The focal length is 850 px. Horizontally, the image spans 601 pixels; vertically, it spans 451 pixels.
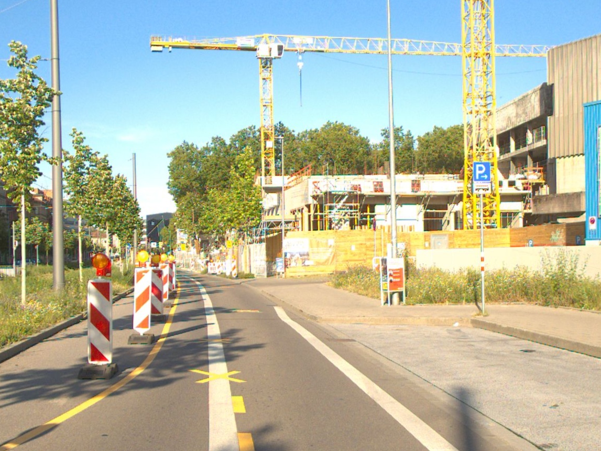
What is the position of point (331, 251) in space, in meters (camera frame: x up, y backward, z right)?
(-1.59, -54.29, 1.99)

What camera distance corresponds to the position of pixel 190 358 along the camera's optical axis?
41.0 ft

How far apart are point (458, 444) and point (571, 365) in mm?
4802

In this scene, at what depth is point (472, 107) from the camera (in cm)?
6964

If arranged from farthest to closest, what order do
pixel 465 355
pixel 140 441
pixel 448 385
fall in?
pixel 465 355
pixel 448 385
pixel 140 441

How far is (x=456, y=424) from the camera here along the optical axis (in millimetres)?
7835

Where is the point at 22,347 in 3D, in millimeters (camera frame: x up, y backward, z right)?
(-1888, -13648, -4494)

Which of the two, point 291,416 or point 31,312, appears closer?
point 291,416

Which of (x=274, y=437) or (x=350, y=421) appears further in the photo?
(x=350, y=421)

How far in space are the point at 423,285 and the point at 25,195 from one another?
11.6 m

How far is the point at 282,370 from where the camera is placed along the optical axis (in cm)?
1153

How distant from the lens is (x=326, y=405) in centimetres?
876

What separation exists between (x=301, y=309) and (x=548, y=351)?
1142cm

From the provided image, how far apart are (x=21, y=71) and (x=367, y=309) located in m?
10.3

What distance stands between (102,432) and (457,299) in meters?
16.2

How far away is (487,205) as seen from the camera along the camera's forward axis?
71643mm

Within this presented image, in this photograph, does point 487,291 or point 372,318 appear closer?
point 372,318

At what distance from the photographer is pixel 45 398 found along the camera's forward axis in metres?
9.02

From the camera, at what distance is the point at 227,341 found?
15.2 metres

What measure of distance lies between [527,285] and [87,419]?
52.1 feet

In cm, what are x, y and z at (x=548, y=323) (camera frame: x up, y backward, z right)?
(-170, -1543, 456)

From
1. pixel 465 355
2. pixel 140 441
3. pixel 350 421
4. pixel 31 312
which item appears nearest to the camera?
pixel 140 441

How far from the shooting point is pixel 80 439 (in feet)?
23.0
